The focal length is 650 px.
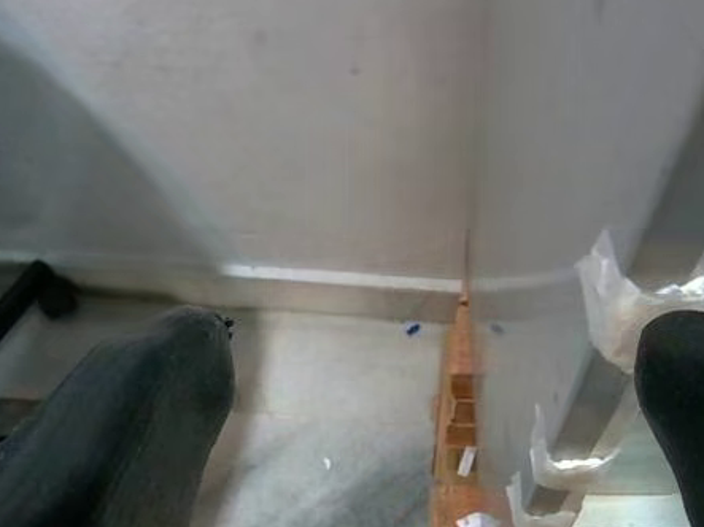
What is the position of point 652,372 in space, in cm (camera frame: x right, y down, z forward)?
(4.5, 1.6, 9.3)

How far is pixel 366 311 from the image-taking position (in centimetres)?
93.0

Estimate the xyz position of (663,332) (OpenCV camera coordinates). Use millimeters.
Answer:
(46, 10, 91)

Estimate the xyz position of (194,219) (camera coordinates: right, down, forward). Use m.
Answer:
(-0.203, -0.055, 0.850)

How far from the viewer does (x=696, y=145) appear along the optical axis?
0.132 metres

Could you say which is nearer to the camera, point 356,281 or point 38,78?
point 38,78

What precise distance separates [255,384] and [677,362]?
2.751ft

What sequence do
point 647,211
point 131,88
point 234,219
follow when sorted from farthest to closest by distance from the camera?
point 234,219, point 131,88, point 647,211

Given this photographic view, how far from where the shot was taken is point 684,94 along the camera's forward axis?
12.9 cm

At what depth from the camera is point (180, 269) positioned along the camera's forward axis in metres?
0.930

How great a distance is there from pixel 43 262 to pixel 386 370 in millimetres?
518

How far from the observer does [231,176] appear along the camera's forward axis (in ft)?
2.572

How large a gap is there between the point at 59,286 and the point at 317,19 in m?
0.598

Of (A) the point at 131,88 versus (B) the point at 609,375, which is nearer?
(B) the point at 609,375

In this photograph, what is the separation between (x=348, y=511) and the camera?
30.56 inches

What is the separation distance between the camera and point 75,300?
98.4 centimetres

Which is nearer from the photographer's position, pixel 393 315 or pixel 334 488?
pixel 334 488

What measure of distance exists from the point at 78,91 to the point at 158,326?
2.349 ft

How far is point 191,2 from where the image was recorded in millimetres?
619

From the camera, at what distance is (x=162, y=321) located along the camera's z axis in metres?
0.088

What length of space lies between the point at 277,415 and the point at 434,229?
0.325 meters

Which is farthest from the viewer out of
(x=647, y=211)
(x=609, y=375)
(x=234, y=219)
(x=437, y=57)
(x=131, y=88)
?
(x=234, y=219)

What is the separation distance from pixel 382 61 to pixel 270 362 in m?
0.459
